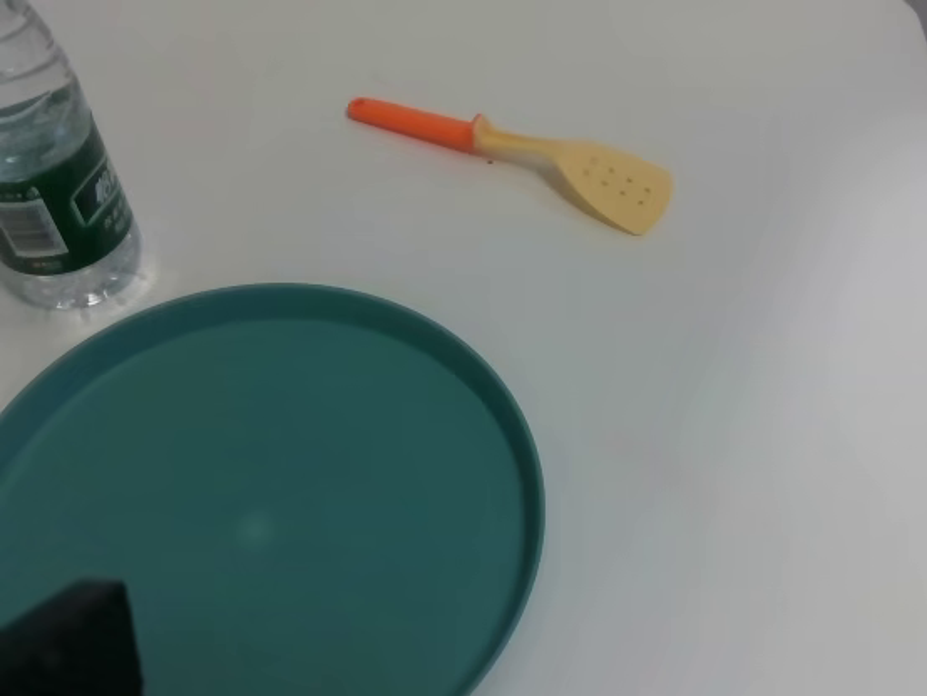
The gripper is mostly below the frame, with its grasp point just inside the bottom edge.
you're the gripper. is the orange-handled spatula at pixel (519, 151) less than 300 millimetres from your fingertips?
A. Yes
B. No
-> B
